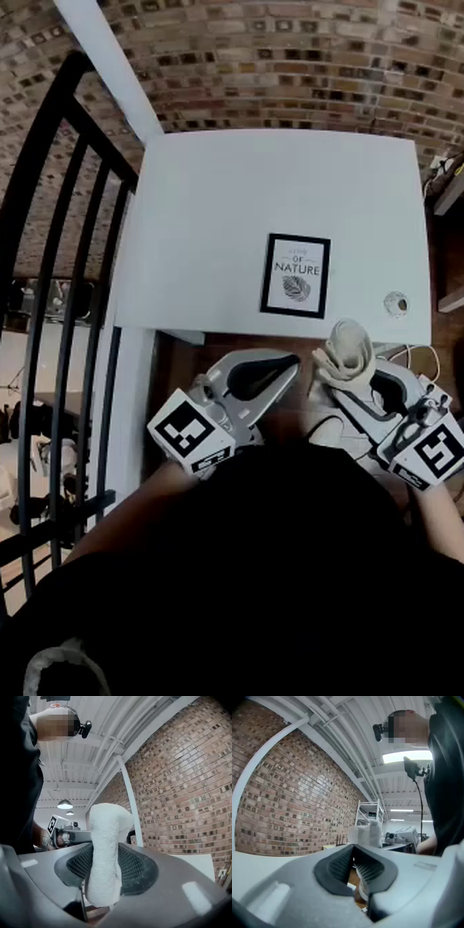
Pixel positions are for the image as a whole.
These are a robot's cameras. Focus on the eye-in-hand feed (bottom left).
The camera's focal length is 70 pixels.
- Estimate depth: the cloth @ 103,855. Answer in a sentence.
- The cloth @ 103,855 has a depth from the camera of 9 cm.
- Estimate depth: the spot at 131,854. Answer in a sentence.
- The spot at 131,854 has a depth from the camera of 8 cm.
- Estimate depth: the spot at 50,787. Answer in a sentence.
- The spot at 50,787 has a depth from the camera of 169 cm.
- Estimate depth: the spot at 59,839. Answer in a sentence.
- The spot at 59,839 has a depth from the camera of 16 cm.
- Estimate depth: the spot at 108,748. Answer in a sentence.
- The spot at 108,748 has a depth from the camera of 112 cm.
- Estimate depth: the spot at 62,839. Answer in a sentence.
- The spot at 62,839 has a depth from the camera of 16 cm.
